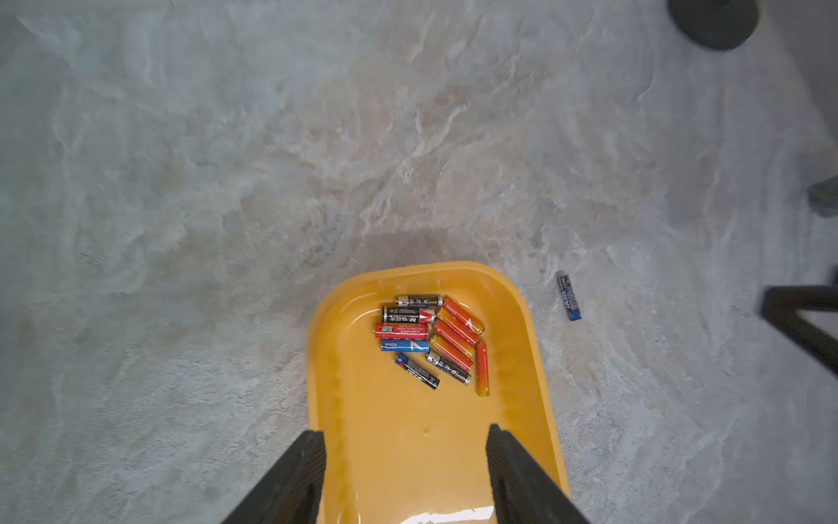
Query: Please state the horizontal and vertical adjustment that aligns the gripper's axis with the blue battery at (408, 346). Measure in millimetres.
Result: left: 1 millimeter; down: 82 millimeters
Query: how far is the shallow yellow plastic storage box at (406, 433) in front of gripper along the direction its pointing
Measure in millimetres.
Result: 100 millimeters
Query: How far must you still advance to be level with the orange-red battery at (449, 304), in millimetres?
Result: 161 millimeters
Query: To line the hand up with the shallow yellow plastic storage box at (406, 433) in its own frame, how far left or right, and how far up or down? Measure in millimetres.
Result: left: 3 millimeters; down: 137 millimeters
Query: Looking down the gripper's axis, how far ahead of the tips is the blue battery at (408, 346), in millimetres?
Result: 139 millimeters
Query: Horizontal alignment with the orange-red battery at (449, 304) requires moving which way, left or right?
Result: right
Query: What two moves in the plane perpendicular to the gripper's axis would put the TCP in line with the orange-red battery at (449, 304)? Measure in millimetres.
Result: right: 36 millimeters; down: 56 millimeters
